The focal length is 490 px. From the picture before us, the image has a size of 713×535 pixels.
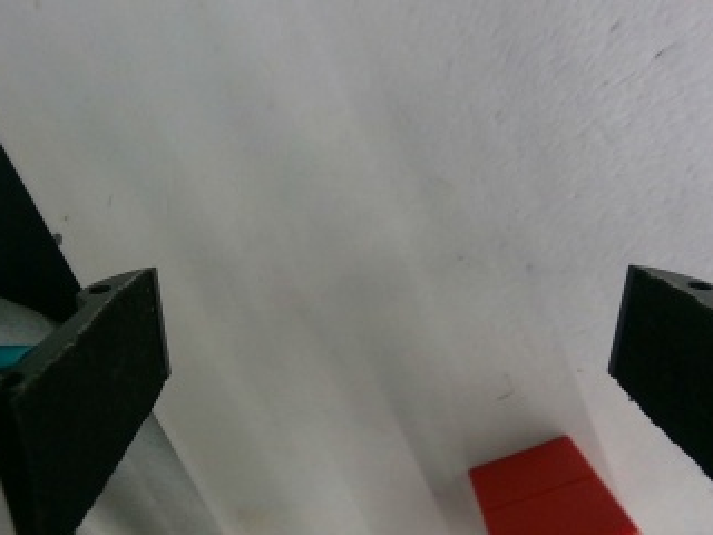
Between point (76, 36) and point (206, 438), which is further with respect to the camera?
point (206, 438)

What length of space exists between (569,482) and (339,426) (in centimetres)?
6.2

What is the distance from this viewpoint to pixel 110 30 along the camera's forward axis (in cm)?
12.1

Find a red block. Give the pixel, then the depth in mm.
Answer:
(547, 493), 125 mm

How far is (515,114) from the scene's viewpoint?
12.8cm

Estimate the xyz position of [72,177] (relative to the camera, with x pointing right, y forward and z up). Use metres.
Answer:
(-0.077, 0.128, 0.025)

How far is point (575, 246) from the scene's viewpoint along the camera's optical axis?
0.13 metres

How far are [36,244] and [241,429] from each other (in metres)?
0.17

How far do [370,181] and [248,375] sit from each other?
6.5 centimetres

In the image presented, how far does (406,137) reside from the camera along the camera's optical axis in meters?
0.13

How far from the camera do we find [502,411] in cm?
14.2

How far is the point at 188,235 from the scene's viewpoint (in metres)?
0.13

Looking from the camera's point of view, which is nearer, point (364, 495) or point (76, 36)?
point (76, 36)

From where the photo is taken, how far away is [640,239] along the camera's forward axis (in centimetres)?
13.4

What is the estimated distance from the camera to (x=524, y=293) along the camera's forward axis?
13.6cm

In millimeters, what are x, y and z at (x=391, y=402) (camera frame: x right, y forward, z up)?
(10, 141, -39)

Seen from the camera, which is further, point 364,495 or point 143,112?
point 364,495

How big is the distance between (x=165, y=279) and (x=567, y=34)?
12.4cm
